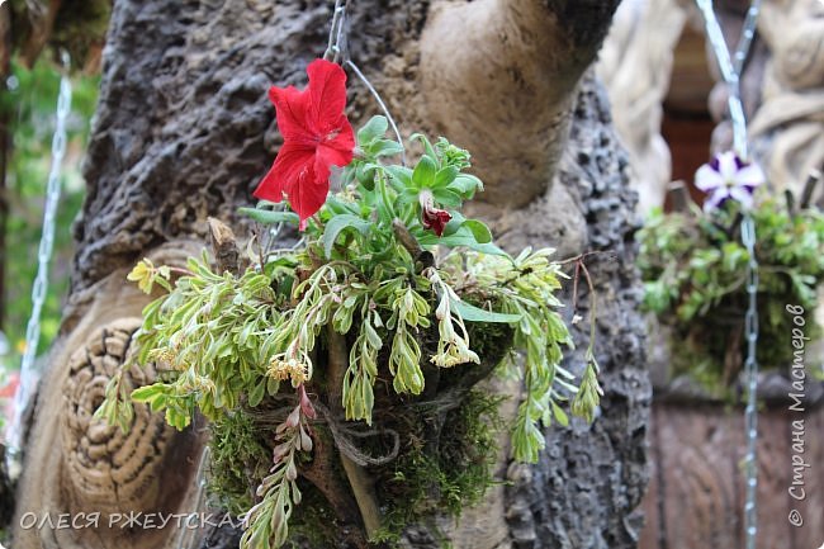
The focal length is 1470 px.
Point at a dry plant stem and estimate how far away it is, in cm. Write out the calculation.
Pixel: (337, 411)
Edge pixels: (330, 327), (370, 535)
Span in pixels = sqrt((370 - 330)^2 + (535 - 327)^2) = 212 px
Actual span ≈ 10.2 cm
Distance = focal length * actual span / span in pixels = 1470 * 10.2 / 212 = 70.7 cm
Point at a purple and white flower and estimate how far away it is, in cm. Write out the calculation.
Pixel: (728, 180)
Edge pixels: (695, 184), (763, 176)
Span in pixels = sqrt((763 - 695)^2 + (184 - 176)^2) = 68 px
Actual span ≈ 5.7 cm
Distance = focal length * actual span / span in pixels = 1470 * 5.7 / 68 = 123.2 cm
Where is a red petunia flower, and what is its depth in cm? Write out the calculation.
Pixel: (309, 140)
Edge pixels: (301, 230), (327, 61)
Span in pixels = sqrt((327 - 301)^2 + (230 - 61)^2) = 171 px
Actual span ≈ 7.9 cm
Distance = focal length * actual span / span in pixels = 1470 * 7.9 / 171 = 67.9 cm
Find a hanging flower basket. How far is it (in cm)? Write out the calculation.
Pixel: (721, 282)
Edge pixels: (711, 396), (752, 165)
Span in pixels = sqrt((752 - 711)^2 + (396 - 165)^2) = 235 px
Actual span ≈ 19.6 cm
Distance = focal length * actual span / span in pixels = 1470 * 19.6 / 235 = 122.6 cm
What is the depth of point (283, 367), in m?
0.640
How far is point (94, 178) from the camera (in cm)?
97.5
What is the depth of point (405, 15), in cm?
92.7
